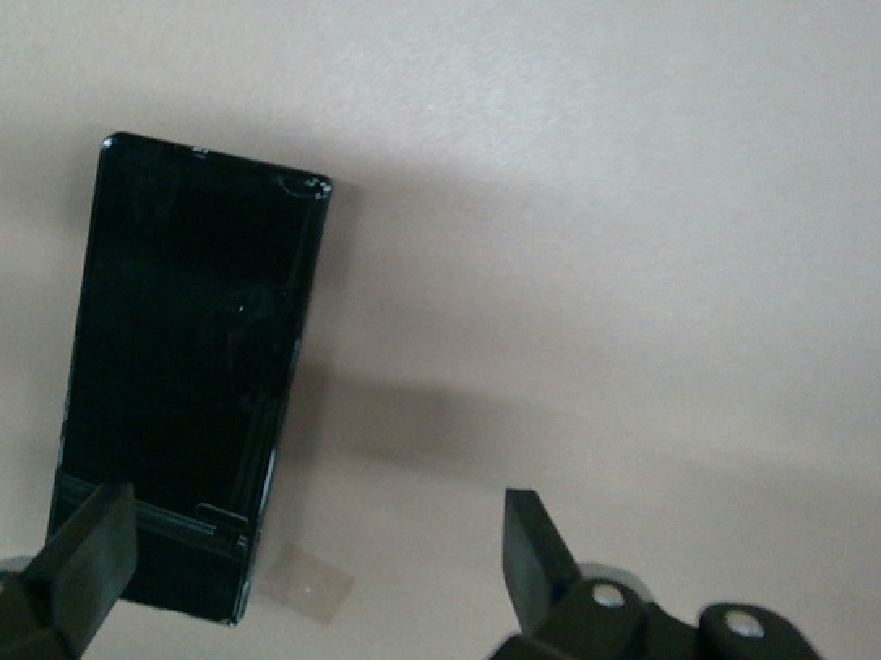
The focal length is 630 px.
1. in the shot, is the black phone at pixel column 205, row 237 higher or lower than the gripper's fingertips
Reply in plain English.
In the shot, the black phone at pixel column 205, row 237 appears higher than the gripper's fingertips.
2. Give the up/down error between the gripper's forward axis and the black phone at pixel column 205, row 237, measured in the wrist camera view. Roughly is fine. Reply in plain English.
Should be 3 in up.
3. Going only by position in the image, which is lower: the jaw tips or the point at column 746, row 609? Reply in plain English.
In the image, the point at column 746, row 609 appears lower than the jaw tips.
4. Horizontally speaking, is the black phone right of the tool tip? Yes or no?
no
